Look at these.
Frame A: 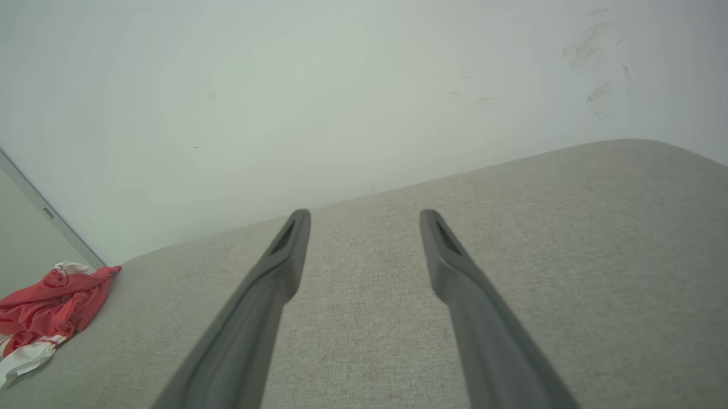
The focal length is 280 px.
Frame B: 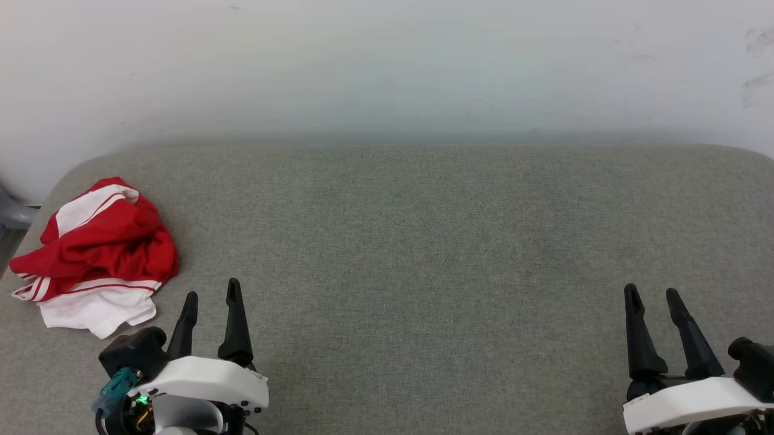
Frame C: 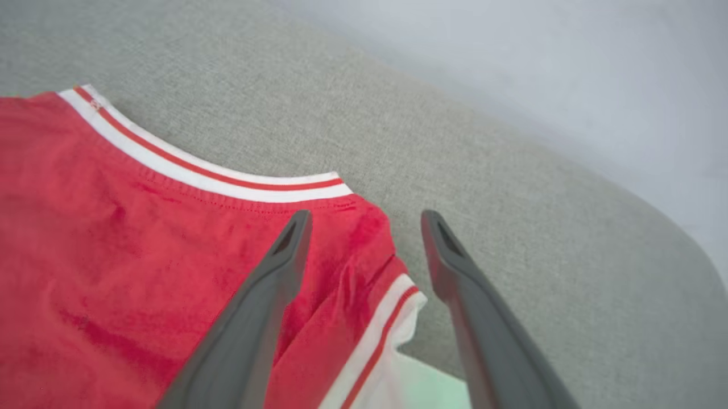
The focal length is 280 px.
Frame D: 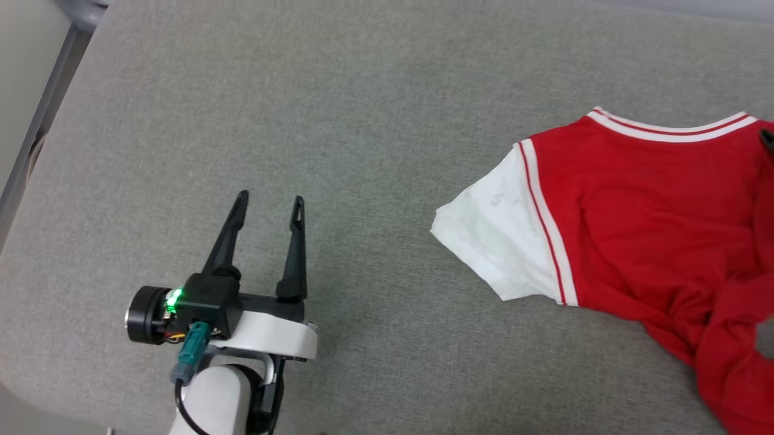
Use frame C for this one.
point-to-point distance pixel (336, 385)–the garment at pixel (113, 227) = 12.9 centimeters
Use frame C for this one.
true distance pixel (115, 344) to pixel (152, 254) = 4.0 centimeters
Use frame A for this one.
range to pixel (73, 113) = 66.5 centimeters
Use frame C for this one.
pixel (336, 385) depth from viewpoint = 12.2 centimeters
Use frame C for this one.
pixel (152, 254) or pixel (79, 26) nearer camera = pixel (152, 254)
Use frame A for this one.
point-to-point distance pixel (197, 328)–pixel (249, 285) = 31.9 centimeters
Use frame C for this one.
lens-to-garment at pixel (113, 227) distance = 12.9 centimeters
